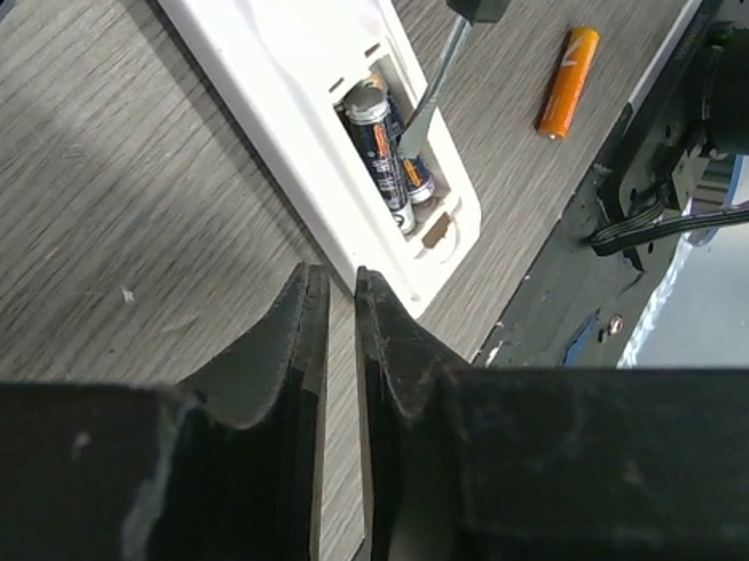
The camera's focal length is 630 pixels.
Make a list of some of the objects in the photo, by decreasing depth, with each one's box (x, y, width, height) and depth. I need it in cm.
1. orange battery: [537, 27, 63, 112]; 23.4 cm
2. black battery: [343, 83, 72, 151]; 14.8 cm

